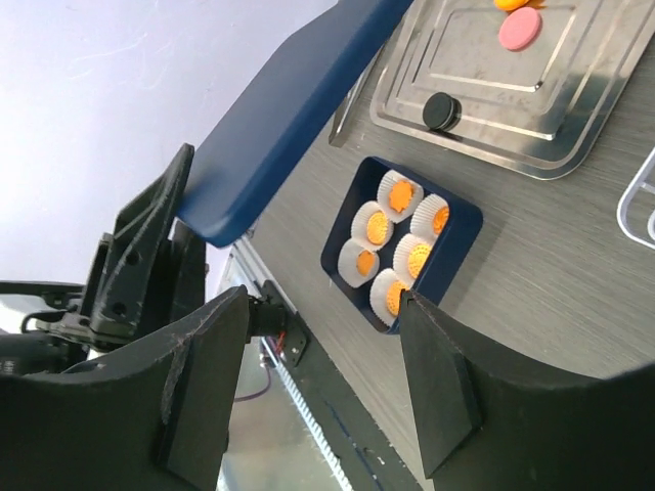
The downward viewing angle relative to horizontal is 36 deg.
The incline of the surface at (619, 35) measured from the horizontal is 0 deg.
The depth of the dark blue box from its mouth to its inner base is 1.9 inches.
